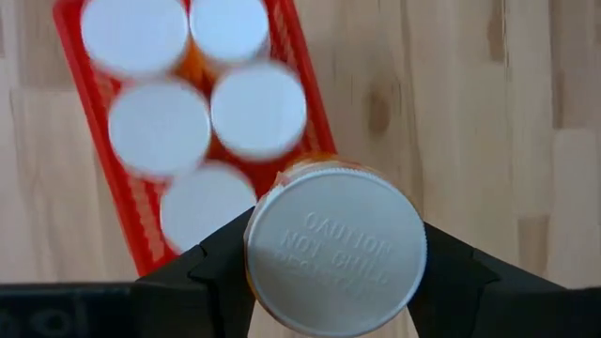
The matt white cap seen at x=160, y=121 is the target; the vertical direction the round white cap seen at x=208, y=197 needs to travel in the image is up.
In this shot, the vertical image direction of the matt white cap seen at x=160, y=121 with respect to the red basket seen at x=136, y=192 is up.
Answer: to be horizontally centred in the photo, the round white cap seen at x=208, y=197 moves right.
